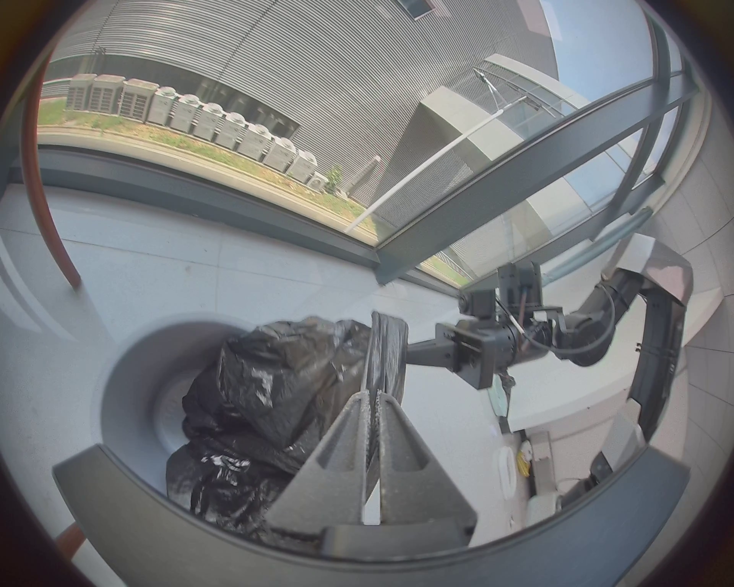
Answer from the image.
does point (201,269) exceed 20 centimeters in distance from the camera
Yes
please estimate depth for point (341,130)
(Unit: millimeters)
414 millimeters
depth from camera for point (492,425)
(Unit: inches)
50.4 inches
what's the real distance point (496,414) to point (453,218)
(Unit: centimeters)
180.1 centimeters
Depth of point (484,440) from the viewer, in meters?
1.063 meters
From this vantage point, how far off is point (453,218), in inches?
27.5 inches
